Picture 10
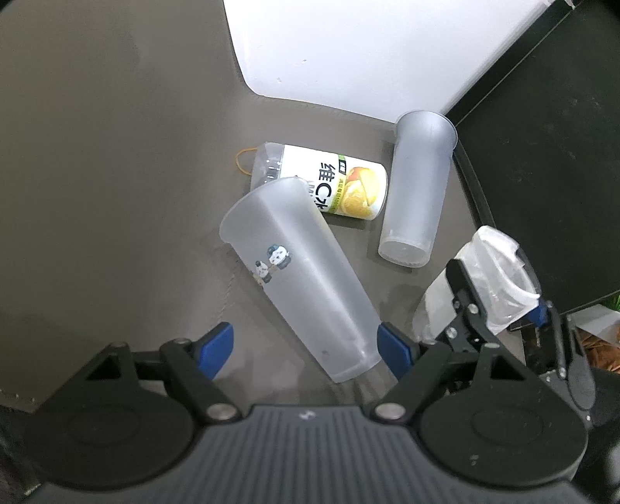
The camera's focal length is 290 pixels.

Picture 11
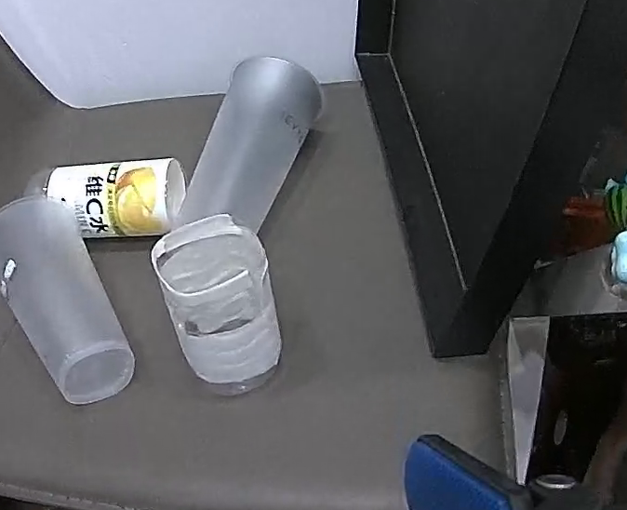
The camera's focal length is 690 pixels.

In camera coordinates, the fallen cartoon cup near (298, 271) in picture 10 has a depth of 8 inches.
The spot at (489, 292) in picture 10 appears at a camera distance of 7 inches.
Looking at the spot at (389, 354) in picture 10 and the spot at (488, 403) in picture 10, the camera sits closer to the spot at (488, 403) in picture 10.
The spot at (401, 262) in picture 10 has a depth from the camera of 11 inches.
